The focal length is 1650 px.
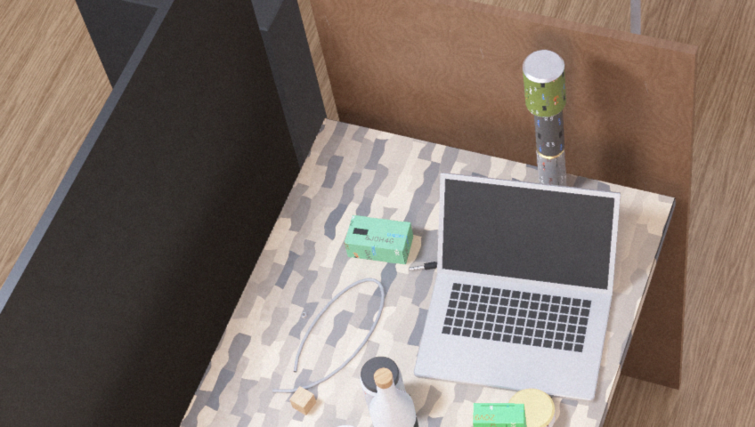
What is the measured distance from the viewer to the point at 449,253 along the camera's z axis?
3114 millimetres

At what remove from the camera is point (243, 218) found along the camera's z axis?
338.0cm

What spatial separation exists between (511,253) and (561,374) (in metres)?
0.252

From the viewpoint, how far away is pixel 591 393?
295.3 cm

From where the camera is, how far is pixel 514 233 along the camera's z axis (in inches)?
120.57

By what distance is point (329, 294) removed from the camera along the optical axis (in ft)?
10.351

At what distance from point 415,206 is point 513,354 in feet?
1.290

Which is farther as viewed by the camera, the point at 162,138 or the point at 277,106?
the point at 277,106

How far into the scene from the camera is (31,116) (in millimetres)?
4699

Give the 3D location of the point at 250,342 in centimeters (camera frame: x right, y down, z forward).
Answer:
(-24.0, 24.5, 311.7)

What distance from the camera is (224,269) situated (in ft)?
10.987

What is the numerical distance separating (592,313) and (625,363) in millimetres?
941

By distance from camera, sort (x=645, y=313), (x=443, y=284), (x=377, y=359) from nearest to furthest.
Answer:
(x=377, y=359) < (x=443, y=284) < (x=645, y=313)

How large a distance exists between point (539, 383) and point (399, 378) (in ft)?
0.862

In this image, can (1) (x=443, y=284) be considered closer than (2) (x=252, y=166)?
Yes

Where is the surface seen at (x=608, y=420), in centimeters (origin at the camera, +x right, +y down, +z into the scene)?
(55.3, 49.5, 394.0)

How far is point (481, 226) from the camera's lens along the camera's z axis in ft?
10.086
